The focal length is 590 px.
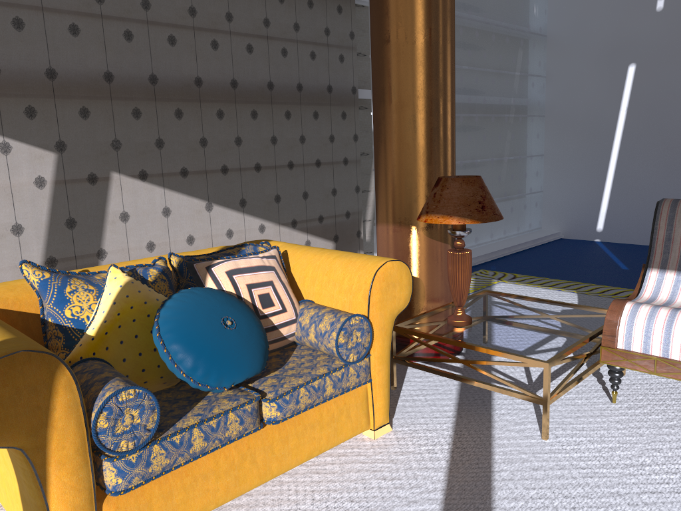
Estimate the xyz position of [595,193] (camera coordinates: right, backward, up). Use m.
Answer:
(3.09, -7.52, 0.86)

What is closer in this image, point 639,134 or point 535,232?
point 639,134

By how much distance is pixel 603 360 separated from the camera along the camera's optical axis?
9.57 feet

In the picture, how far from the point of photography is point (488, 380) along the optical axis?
3322 millimetres

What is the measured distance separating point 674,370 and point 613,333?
1.00 ft

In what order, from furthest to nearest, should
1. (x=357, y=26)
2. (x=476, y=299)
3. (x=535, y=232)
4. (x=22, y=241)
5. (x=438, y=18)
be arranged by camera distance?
(x=476, y=299) → (x=535, y=232) → (x=357, y=26) → (x=22, y=241) → (x=438, y=18)

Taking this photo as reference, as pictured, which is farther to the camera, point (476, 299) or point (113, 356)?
point (476, 299)

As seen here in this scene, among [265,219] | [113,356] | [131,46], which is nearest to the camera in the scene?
[113,356]

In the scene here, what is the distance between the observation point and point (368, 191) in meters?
5.81

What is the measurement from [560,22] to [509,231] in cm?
271

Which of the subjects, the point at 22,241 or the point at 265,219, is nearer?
the point at 22,241

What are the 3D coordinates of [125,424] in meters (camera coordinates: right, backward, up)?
(-0.70, -1.82, -0.50)

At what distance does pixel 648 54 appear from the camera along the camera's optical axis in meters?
6.83

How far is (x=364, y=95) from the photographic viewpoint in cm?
559

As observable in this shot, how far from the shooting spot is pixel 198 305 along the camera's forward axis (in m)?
2.20

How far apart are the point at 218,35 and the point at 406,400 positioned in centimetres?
297

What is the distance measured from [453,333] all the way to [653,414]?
326 inches

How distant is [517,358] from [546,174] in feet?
19.0

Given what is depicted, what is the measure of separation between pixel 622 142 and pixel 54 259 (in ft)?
21.0

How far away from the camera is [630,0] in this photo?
6.87 m

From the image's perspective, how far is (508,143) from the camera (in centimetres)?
719

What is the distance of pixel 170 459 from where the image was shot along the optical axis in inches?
76.6

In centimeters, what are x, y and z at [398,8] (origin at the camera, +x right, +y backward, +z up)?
(25, -326, 140)
